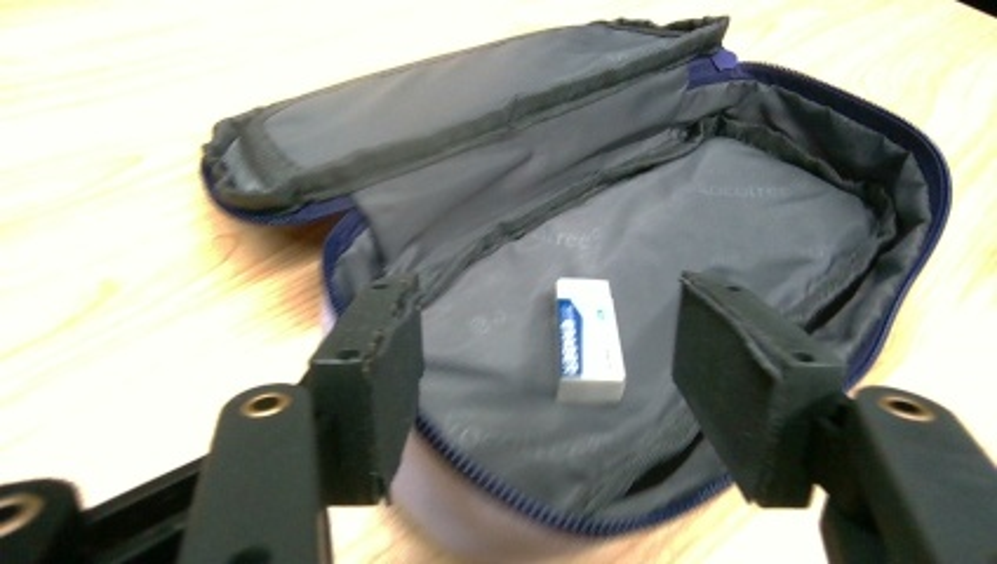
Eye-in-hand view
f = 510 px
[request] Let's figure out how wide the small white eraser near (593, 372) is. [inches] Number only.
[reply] 0.7
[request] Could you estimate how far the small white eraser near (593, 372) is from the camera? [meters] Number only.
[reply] 0.143
